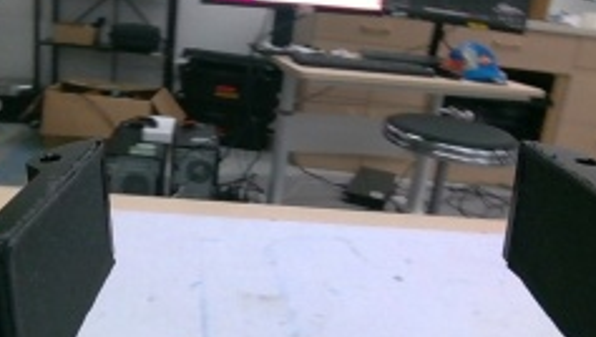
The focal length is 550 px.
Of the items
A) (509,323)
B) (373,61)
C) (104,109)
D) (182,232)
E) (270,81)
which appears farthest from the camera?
(270,81)

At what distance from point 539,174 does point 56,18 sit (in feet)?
11.525

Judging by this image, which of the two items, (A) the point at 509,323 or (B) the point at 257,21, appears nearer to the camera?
(A) the point at 509,323

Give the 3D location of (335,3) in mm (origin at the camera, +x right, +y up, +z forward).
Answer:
(123, 553, 1824)

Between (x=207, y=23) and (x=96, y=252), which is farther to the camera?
(x=207, y=23)

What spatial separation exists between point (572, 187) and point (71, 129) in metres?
2.670

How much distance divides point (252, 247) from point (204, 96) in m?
2.572

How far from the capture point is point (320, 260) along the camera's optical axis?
1.409ft

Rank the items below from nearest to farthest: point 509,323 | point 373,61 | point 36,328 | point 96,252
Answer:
point 36,328 → point 96,252 → point 509,323 → point 373,61

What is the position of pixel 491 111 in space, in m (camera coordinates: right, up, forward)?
(1.010, 0.300, 2.942)

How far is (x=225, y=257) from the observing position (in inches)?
16.15

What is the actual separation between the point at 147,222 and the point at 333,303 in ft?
0.567

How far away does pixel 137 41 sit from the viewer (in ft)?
9.799

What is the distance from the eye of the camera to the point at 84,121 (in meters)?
2.494

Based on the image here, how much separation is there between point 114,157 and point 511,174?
217.8cm

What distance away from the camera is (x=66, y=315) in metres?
0.081

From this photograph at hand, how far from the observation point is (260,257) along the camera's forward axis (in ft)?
1.371

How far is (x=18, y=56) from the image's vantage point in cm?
309.3

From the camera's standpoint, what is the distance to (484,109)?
2.933 m

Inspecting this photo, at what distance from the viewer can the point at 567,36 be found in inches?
110.65

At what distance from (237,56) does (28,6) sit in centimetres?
129.2

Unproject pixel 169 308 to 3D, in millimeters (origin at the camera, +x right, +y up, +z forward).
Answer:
(-80, -87, 338)

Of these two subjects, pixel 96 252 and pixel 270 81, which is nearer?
pixel 96 252
